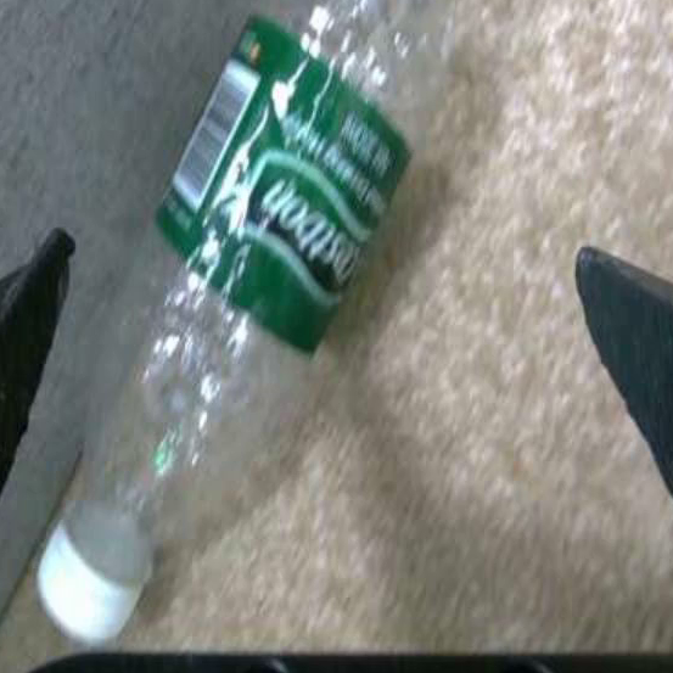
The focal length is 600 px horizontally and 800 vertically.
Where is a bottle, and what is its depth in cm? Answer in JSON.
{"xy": [293, 162], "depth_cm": 15.5}
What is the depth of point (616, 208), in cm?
16.6
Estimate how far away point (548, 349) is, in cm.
16.4
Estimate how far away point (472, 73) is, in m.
0.202
